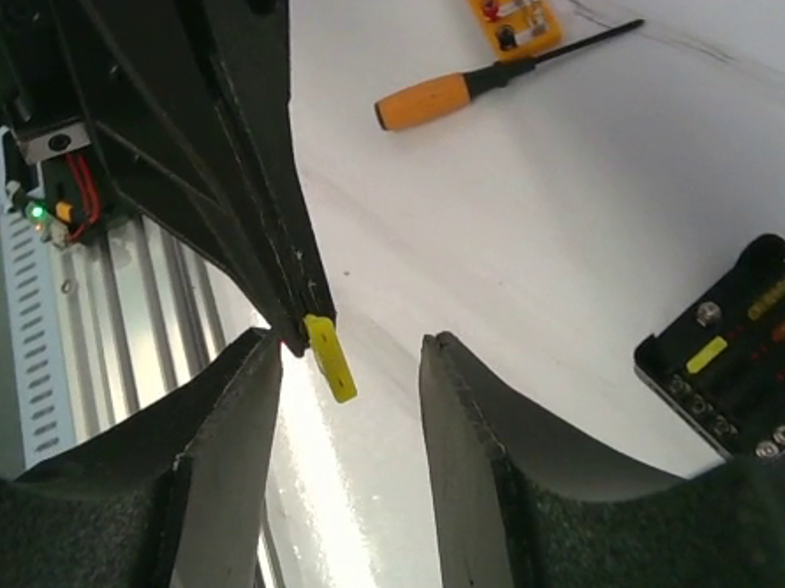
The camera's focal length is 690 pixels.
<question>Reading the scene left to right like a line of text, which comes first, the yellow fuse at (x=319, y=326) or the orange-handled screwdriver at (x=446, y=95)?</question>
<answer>The yellow fuse.</answer>
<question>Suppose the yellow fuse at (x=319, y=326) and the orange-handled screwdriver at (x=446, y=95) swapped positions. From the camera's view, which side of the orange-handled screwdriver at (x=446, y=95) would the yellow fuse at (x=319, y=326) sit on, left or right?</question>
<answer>Right.</answer>
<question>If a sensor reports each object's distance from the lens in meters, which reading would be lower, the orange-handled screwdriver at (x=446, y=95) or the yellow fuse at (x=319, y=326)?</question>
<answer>The yellow fuse.</answer>
